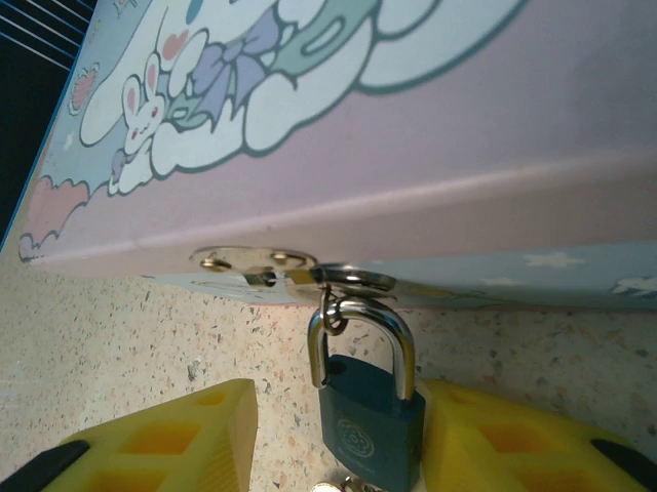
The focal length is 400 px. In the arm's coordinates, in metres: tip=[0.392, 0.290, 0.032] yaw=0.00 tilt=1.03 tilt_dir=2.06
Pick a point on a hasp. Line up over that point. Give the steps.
Hasp: at (257, 264)
Going straight down, the gripper lands at: (336, 399)
Offset right in the picture: about 0.017 m (measured parallel to the ground, though from here the point appears left of the landing spot)
Offset up in the picture: about 0.017 m
Picture right, in the arm's axes = (cos(yaw), sin(yaw)) = (cos(0.00), sin(0.00)) = (1.000, 0.000)
Picture up, in the arm's axes = (-sin(yaw), cos(yaw)) = (0.000, 1.000)
Move = offset right * picture right + offset up * picture up = 0.017 * (1.000, 0.000) + 0.017 * (0.000, 1.000) = (0.017, 0.017) m
Goal = tip + move = (0.392, 0.290) + (0.017, 0.017) = (0.409, 0.307) m
Length of the move = sqrt(0.017^2 + 0.017^2) = 0.024 m
Lined up to begin with (within 0.02 m)? 0.024 >= 0.02, so no
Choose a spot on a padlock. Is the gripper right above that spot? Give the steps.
Padlock: at (370, 425)
Going straight down, the gripper lands at: (336, 399)
Offset right in the picture: about 0.012 m
Offset up in the picture: about -0.006 m
Picture right, in the arm's axes = (cos(yaw), sin(yaw)) = (cos(0.00), sin(0.00)) = (1.000, 0.000)
Picture up, in the arm's axes = (-sin(yaw), cos(yaw)) = (0.000, 1.000)
Move = offset right * picture right + offset up * picture up = 0.012 * (1.000, 0.000) + (-0.006) * (0.000, 1.000) = (0.012, -0.006) m
Goal = tip + move = (0.392, 0.290) + (0.012, -0.006) = (0.404, 0.284) m
Length of the move = sqrt(0.012^2 + (-0.006)^2) = 0.013 m
Lined up (within 0.02 m)? 0.013 < 0.02, so yes
